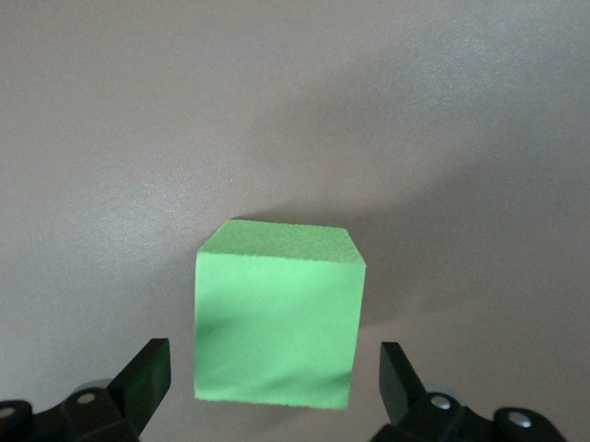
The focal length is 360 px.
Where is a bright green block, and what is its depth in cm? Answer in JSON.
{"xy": [279, 290], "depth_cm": 12.9}
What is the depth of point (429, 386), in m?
0.190
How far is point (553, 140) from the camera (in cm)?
17.6
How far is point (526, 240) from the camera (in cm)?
18.4
